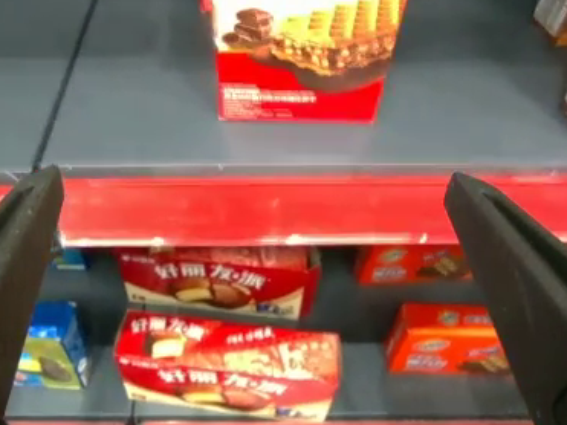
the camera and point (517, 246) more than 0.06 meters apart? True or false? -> true
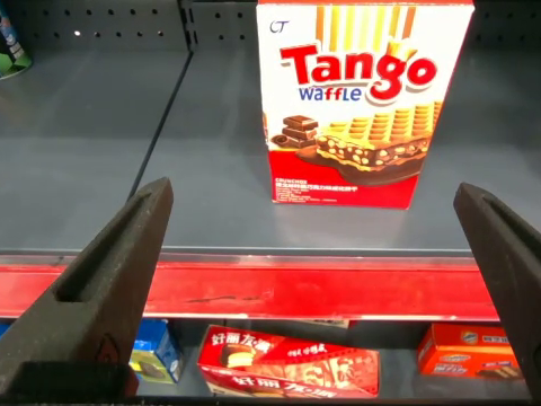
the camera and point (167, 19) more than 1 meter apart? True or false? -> false
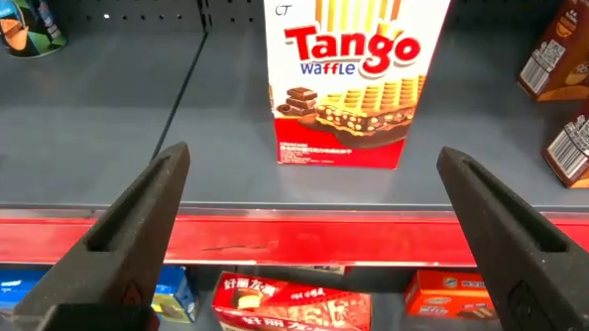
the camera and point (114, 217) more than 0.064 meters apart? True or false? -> true
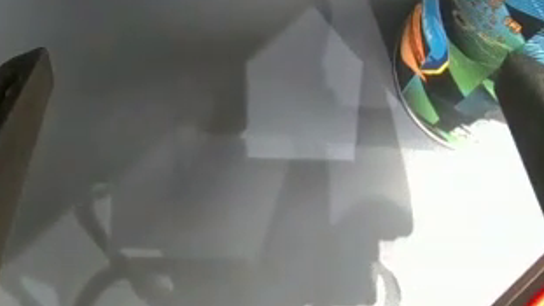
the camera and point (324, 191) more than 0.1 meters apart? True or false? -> true
